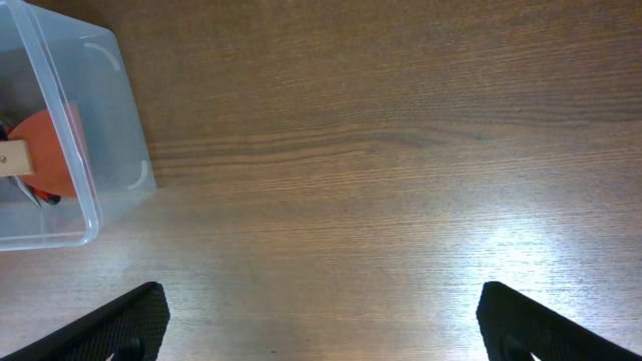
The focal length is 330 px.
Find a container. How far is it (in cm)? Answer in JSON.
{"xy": [63, 73], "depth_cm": 23.6}
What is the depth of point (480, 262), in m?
0.31
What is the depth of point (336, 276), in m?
0.34
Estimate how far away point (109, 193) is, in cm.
27.3
